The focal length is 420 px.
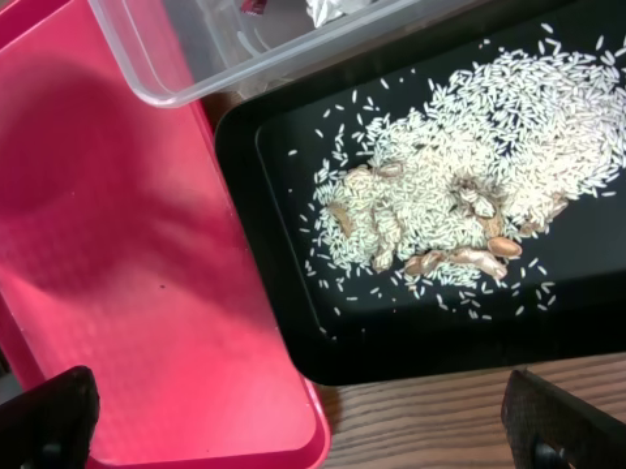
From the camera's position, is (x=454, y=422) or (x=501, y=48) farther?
(x=454, y=422)

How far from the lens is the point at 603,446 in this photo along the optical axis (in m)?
0.07

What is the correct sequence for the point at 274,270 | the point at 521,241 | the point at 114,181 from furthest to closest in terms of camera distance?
the point at 114,181 → the point at 274,270 → the point at 521,241

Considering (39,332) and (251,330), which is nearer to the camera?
(251,330)

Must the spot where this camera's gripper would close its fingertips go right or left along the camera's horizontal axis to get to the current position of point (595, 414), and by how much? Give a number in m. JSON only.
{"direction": "right", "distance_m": 0.050}

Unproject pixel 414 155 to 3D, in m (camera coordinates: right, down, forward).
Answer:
(0.060, -0.047, 0.256)

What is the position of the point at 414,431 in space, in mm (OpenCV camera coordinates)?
(74, 146, 313)

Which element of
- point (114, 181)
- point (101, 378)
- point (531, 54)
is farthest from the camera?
point (101, 378)

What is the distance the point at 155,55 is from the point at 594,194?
0.797 ft

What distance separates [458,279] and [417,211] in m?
0.05

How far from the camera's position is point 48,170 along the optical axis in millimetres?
335

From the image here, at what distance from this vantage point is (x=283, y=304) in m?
0.29

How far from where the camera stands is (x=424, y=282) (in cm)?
27.9

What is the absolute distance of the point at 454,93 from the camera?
0.796 feet

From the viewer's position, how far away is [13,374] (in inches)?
16.35

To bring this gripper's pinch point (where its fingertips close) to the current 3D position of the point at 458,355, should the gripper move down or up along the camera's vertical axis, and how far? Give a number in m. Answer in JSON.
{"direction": "down", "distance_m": 0.041}

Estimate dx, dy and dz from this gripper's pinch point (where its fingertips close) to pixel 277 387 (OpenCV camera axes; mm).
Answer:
(-25, 87, 240)

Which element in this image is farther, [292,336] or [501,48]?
[292,336]

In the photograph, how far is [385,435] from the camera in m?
0.32

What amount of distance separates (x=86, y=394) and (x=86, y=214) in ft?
0.95

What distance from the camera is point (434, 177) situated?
0.26 metres

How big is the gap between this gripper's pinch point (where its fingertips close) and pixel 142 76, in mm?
156

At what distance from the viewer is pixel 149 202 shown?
0.32 m

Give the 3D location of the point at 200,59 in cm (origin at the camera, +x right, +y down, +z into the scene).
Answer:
(-7.3, -11.3, 26.9)

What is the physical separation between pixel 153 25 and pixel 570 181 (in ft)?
0.77

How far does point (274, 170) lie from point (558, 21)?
0.587 feet
